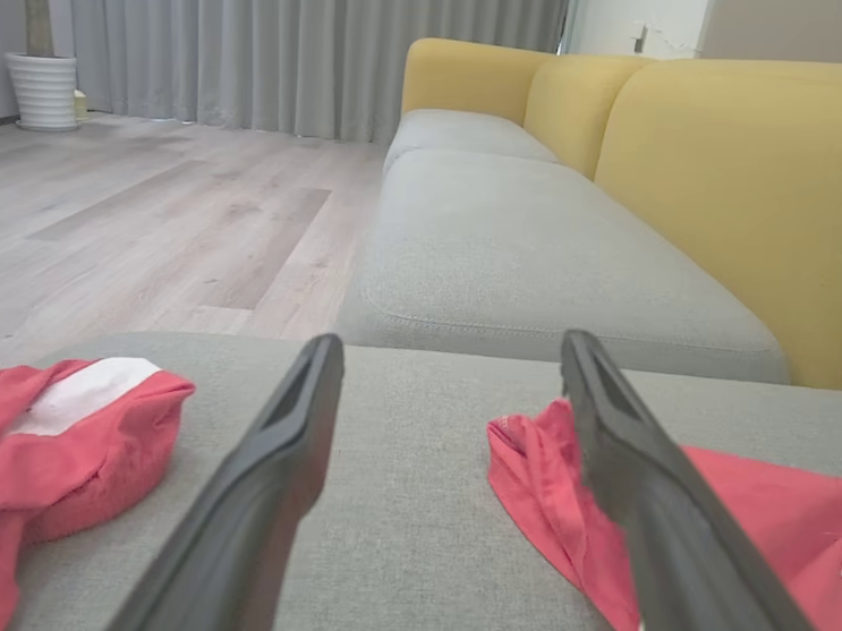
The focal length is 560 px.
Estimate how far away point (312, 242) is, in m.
1.78
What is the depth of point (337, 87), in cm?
361.5
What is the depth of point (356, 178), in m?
2.69
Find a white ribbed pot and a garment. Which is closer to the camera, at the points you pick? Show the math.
White ribbed pot: pixel (42, 75), depth ≈ 274.6 cm
Garment: pixel (11, 457), depth ≈ 24.9 cm
Depths: 24.9 < 274.6
Closer: garment
